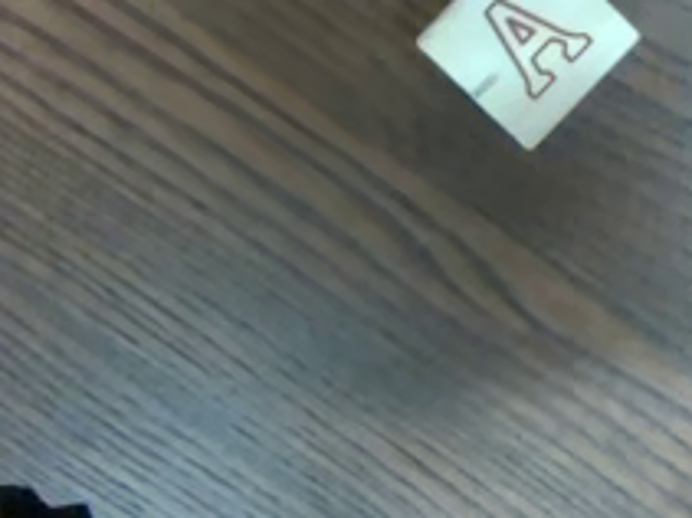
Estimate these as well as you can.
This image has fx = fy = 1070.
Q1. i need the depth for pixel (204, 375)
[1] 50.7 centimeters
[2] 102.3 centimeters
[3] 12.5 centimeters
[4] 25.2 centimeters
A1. 4

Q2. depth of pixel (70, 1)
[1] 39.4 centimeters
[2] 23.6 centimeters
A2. 2

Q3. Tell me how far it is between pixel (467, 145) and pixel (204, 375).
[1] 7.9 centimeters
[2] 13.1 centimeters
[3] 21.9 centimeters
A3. 1

